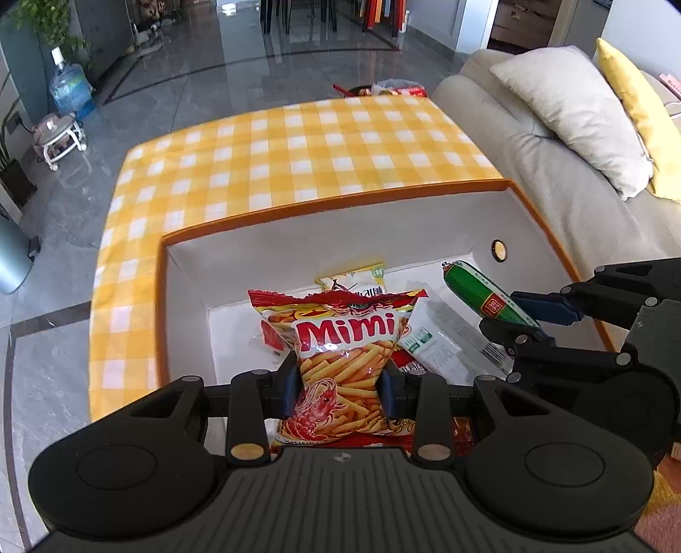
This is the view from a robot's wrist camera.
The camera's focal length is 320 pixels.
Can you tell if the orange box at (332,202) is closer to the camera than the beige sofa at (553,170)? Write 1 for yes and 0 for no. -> 1
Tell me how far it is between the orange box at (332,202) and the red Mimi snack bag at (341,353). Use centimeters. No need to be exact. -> ~13 centimeters
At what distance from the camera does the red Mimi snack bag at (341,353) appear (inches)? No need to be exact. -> ~5 inches
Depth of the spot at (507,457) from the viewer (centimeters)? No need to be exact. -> ~5 centimeters
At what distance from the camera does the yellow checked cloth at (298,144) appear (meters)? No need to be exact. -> ~0.43 meters
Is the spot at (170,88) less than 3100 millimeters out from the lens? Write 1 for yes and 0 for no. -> 1
